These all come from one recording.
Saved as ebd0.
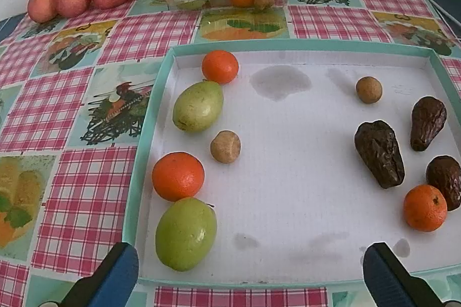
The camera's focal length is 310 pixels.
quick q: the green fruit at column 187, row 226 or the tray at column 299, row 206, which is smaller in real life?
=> the green fruit
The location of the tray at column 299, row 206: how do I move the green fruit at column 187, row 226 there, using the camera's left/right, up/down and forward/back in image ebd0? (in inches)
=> right 3.0 inches, then up 0.3 inches, then forward 1.6 inches
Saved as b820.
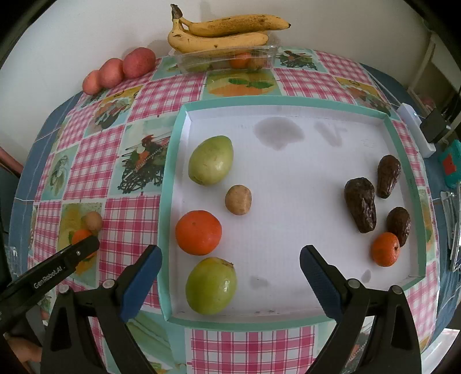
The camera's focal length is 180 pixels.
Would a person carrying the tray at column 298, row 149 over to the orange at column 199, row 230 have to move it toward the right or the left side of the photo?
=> left
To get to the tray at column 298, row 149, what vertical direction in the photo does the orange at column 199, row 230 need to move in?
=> up
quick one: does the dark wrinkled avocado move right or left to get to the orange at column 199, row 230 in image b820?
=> left
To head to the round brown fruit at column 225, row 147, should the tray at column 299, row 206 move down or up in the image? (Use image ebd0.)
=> up
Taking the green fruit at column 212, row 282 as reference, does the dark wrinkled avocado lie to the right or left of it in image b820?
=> right
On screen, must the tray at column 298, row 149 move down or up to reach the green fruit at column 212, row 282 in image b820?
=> down
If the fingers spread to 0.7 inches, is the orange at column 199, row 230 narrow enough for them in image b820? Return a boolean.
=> false
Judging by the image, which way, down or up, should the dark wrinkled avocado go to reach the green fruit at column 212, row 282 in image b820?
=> down
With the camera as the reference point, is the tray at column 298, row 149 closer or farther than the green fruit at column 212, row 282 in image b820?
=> farther
